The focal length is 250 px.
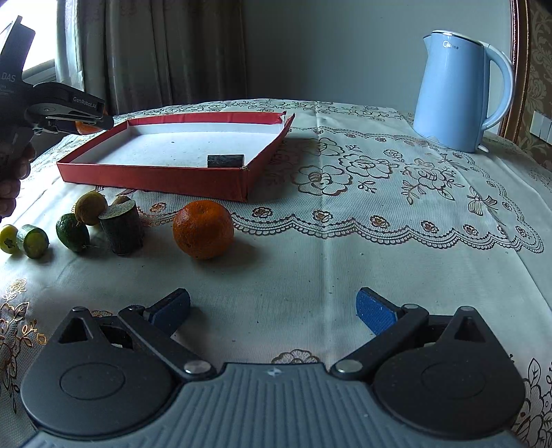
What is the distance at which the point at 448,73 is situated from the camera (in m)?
0.320

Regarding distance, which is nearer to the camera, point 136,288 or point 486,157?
point 136,288

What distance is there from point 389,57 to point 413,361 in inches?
44.17

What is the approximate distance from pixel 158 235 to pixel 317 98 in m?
1.105

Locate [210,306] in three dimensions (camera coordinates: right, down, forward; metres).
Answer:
(-0.039, 0.047, 0.150)

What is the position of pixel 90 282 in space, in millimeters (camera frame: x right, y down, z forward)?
(-141, 41, 160)

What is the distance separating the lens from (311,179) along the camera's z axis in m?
0.269

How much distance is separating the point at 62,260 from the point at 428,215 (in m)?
0.351

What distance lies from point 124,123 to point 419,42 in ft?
3.396

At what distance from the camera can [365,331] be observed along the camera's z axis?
134 mm

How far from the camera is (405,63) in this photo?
0.766m

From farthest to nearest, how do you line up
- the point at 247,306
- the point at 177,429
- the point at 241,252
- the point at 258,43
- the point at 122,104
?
the point at 258,43 → the point at 122,104 → the point at 241,252 → the point at 247,306 → the point at 177,429

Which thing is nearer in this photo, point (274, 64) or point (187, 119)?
point (187, 119)

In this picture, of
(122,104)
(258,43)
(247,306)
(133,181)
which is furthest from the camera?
(258,43)

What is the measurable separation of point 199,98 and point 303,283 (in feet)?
3.643

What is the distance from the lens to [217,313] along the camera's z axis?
0.481ft

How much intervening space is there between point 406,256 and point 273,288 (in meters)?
0.106

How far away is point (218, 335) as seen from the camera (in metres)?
0.135

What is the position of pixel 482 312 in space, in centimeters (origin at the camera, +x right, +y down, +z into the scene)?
(15.0, 6.0, 13.2)

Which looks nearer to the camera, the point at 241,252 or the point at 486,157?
the point at 241,252

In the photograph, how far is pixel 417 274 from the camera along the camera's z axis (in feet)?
0.545

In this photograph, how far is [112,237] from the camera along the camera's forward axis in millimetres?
178

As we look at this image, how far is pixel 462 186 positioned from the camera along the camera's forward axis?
0.862 ft
